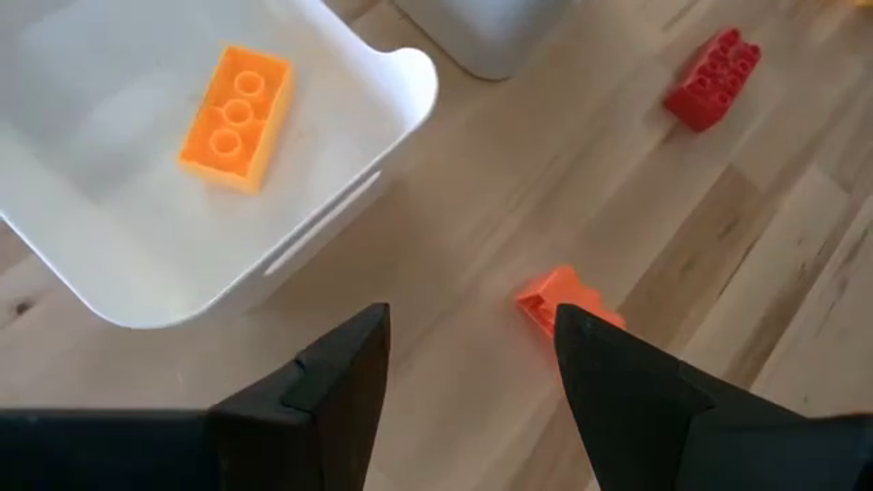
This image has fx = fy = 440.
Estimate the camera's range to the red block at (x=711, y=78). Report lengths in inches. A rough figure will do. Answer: 11 in from the camera.
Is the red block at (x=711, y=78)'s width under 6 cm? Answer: Yes.
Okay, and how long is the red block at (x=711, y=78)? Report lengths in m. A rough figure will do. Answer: Probably 0.07 m.
